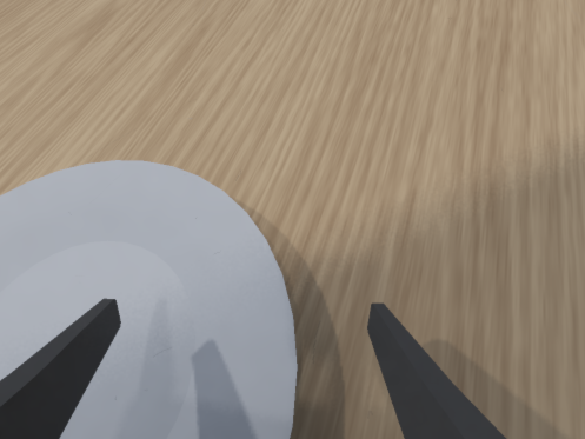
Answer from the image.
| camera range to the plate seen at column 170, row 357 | 0.13 meters |
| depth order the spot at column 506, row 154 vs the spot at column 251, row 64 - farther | the spot at column 251, row 64 |
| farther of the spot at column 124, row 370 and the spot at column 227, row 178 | the spot at column 227, row 178 |
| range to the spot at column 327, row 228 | 0.17 meters |
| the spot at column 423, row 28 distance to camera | 0.26 meters |
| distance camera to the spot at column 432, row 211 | 0.17 meters |
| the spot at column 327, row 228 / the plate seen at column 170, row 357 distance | 0.10 meters |
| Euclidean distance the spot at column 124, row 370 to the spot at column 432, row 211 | 0.17 meters |
